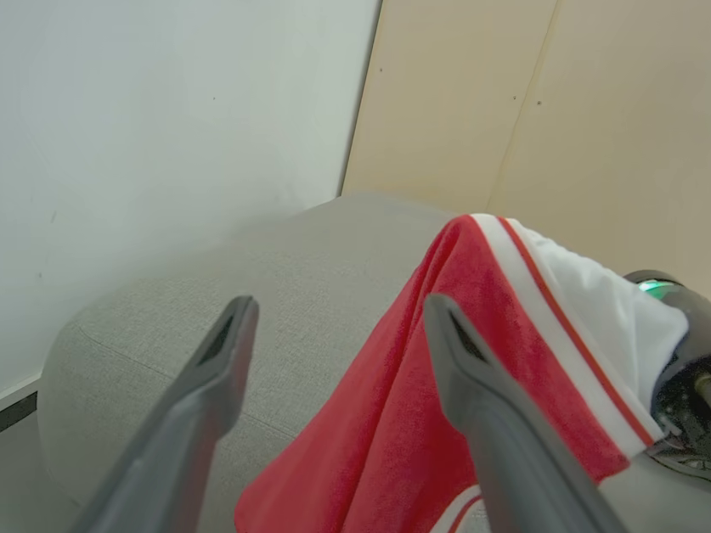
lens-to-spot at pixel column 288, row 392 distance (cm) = 42
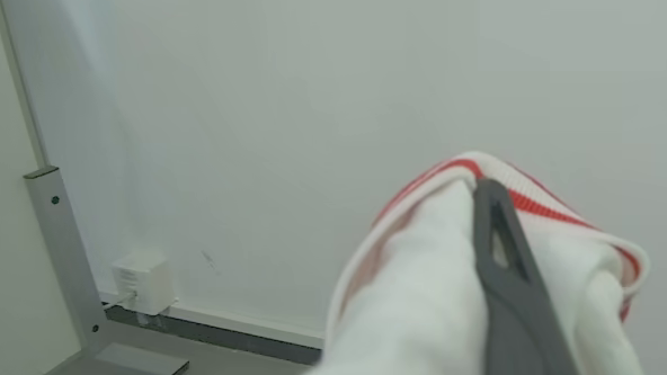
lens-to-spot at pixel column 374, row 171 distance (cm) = 77
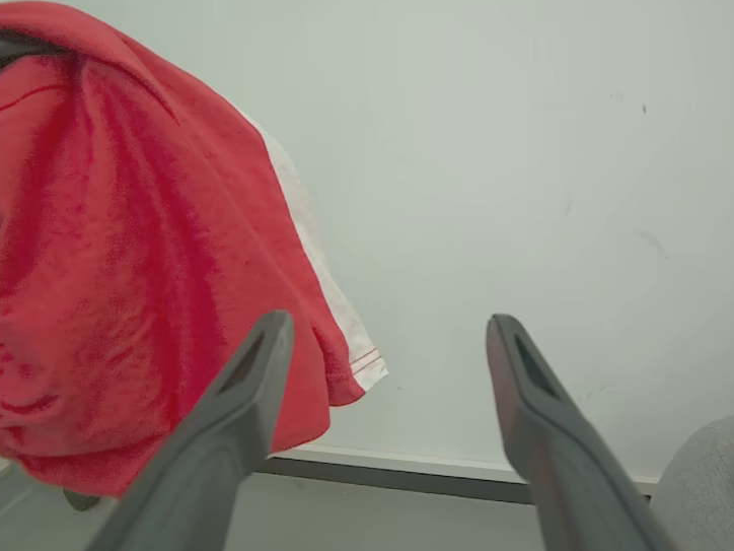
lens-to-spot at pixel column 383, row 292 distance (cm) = 74
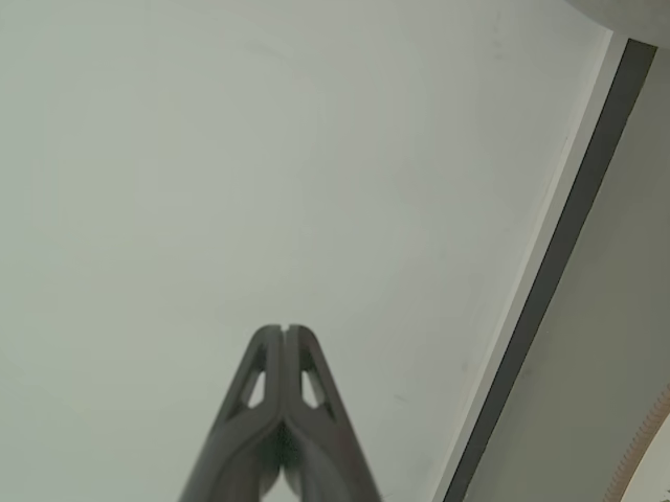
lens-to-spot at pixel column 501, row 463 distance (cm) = 91
